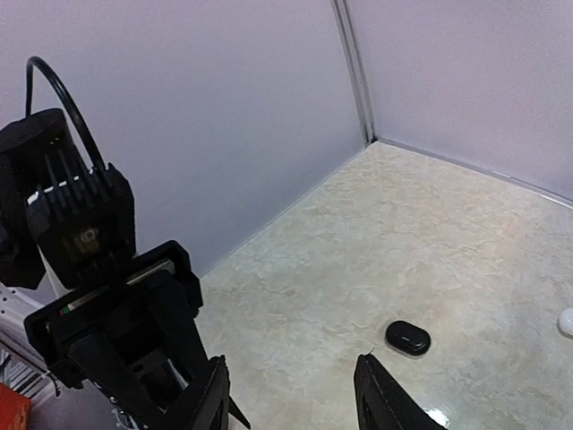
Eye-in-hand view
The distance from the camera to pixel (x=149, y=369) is 139 mm.
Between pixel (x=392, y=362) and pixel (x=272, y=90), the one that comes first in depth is pixel (x=392, y=362).
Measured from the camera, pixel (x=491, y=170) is 576 mm away.
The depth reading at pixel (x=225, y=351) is 456 mm.
